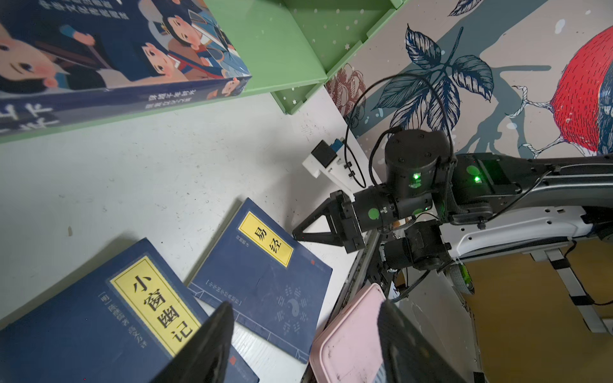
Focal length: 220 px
Q1. If you cut the photo in half but wanted to keep the cartoon book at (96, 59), which half would you keep, right or left?
A1. Left

Q2. If this photo were cut into a left photo and a right photo, which one, right or left, would the cartoon book mostly fit into?
A2. Left

